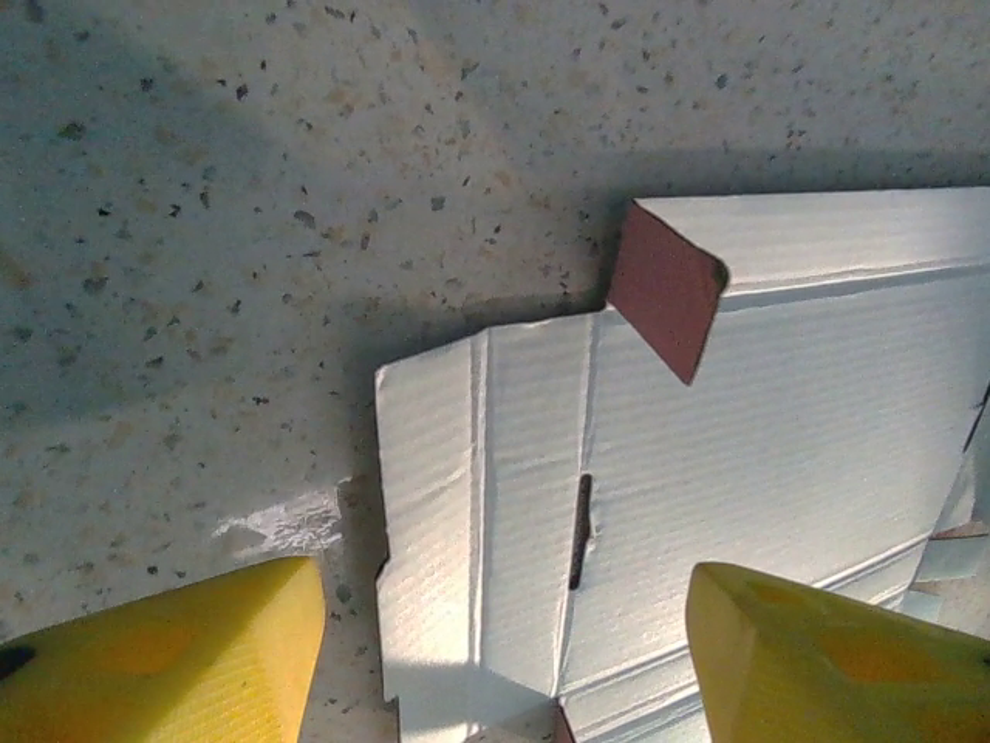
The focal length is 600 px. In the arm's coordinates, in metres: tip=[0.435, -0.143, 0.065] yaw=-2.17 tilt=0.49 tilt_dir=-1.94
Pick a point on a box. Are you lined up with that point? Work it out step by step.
Box: pixel (774, 418)
Where the gripper would land: (402, 455)
Error right in the image ≈ 0.121 m
Error up in the image ≈ -0.018 m, after correcting for the viewing angle (in raw pixels, the point is above the landing spot)
Image right, in the arm's axes = (cos(yaw), sin(yaw)) = (cos(-2.17), sin(-2.17)) = (-0.564, -0.826)
Image up, in the arm's axes = (-sin(yaw), cos(yaw)) = (0.826, -0.564)
Move = error right × image right + error up × image up = 0.121 × (-0.564, -0.826) + (-0.018) × (0.826, -0.564) = (-0.083, -0.090) m
Target = tip + move = (0.435, -0.143) + (-0.083, -0.090) = (0.352, -0.233) m
Distance to move = √((-0.083)² + (-0.090)²) = 0.122 m
Lined up (within 0.02 m)? 0.122 ≥ 0.02, so no
